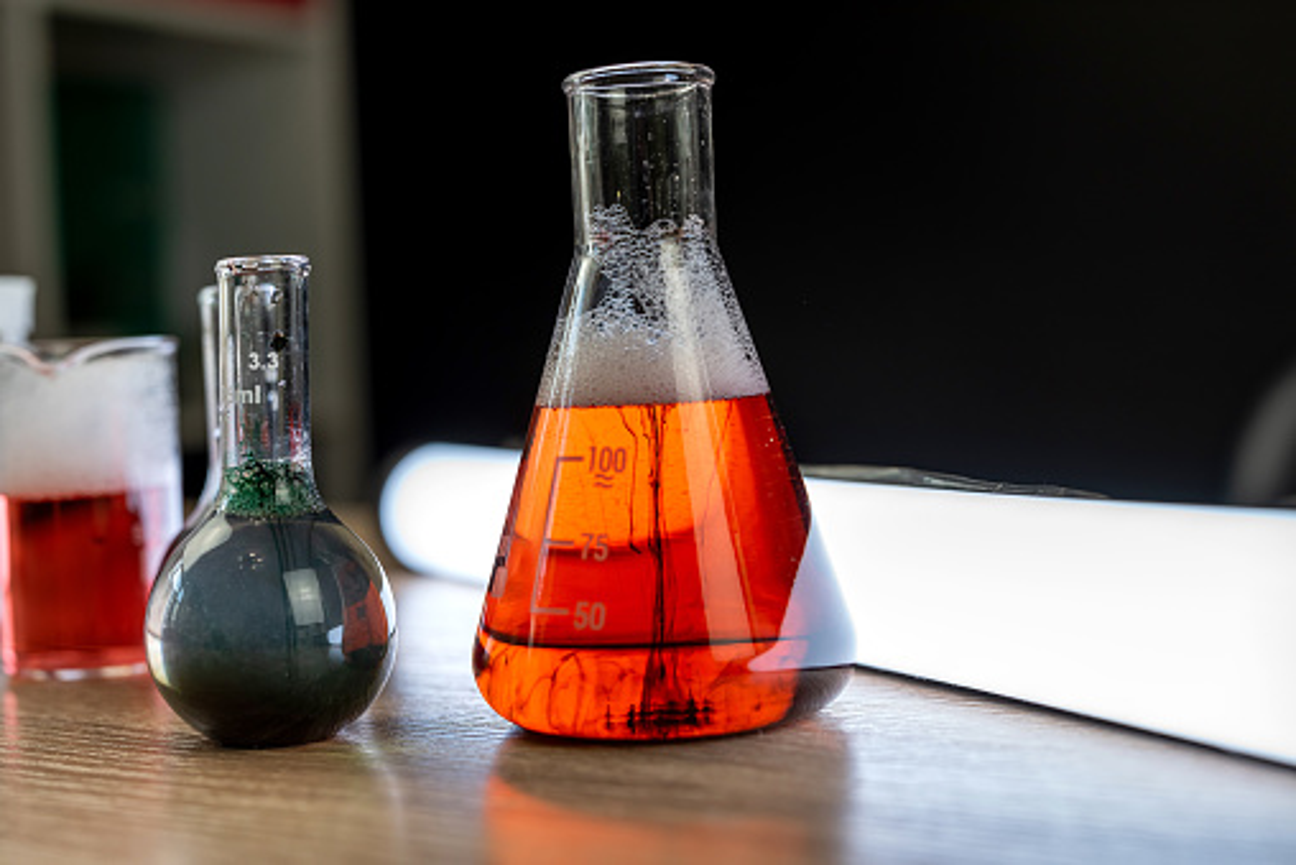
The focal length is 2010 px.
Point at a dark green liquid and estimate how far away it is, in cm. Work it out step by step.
Position in the image: (271, 628)
Opposite edges: (149, 649), (394, 608)
Span in pixels = sqrt((394 - 149)^2 + (649 - 608)^2) = 248 px
Physical span ≈ 4.1 cm
Distance = focal length * physical span / span in pixels = 2010 * 4.1 / 248 = 33.2 cm
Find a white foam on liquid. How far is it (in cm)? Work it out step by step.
Position in the image: (651, 322)
Opposite edges: (539, 399), (725, 274)
Span in pixels = sqrt((725 - 539)^2 + (399 - 274)^2) = 224 px
Physical span ≈ 3.8 cm
Distance = focal length * physical span / span in pixels = 2010 * 3.8 / 224 = 34.1 cm
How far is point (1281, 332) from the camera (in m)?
0.451
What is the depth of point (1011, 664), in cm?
35.0
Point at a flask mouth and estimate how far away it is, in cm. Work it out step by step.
Position in the image: (639, 77)
Opposite edges: (562, 82), (713, 75)
Span in pixels = sqrt((713 - 562)^2 + (82 - 75)^2) = 151 px
Physical span ≈ 2.5 cm
Distance = focal length * physical span / span in pixels = 2010 * 2.5 / 151 = 33.3 cm
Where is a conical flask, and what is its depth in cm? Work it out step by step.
Position in the image: (654, 468)
Opposite edges: (639, 65), (664, 733)
Span in pixels = sqrt((664 - 639)^2 + (733 - 65)^2) = 668 px
Physical span ≈ 11.0 cm
Distance = focal length * physical span / span in pixels = 2010 * 11.0 / 668 = 33.1 cm
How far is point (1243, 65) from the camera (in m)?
0.444
